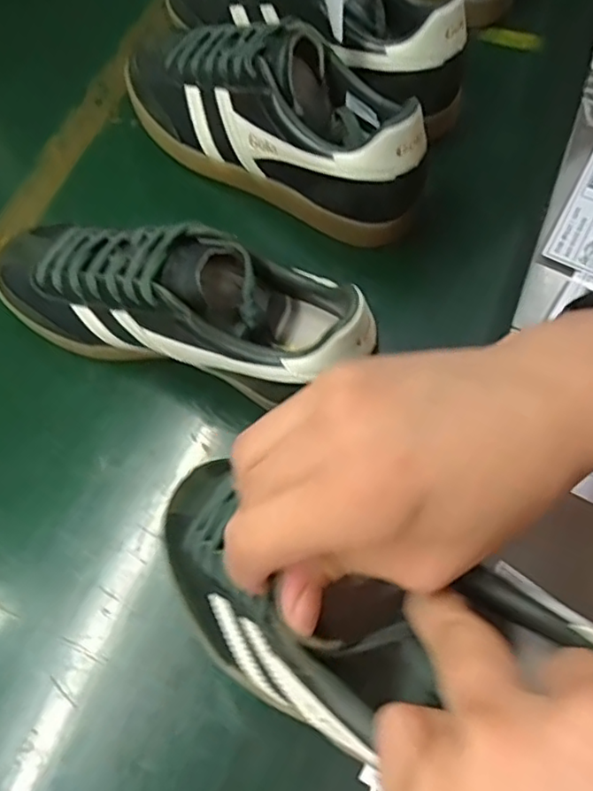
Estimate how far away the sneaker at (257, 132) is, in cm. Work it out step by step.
Edge pixels: (134, 52), (422, 190)
True span parallel to the image plane ≈ 23.7 cm
Span in pixels = sqrt((422 - 134)^2 + (190 - 52)^2) = 319 px
Focal length ≈ 600 px
Distance = focal length * true span / span in pixels = 600 * 23.7 / 319 = 44.6 cm
